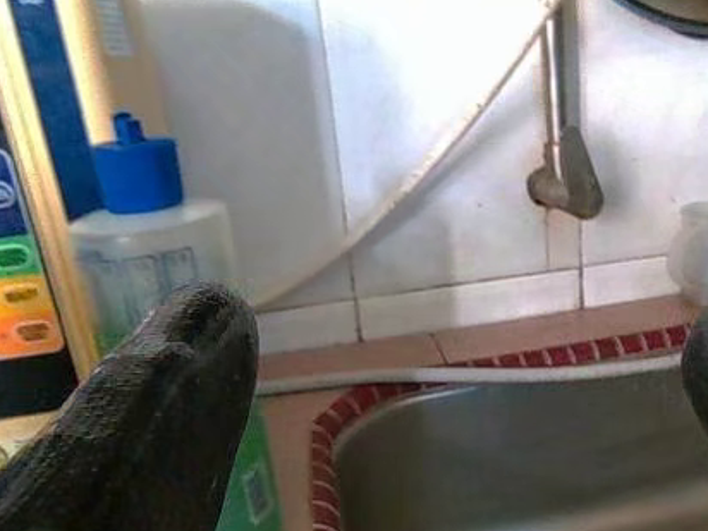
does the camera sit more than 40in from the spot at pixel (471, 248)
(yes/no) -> no
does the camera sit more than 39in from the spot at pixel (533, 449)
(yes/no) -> no
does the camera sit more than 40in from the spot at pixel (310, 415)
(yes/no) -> no
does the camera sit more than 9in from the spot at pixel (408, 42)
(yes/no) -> yes
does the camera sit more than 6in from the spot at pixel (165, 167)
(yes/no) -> yes
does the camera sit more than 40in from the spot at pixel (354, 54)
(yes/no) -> no
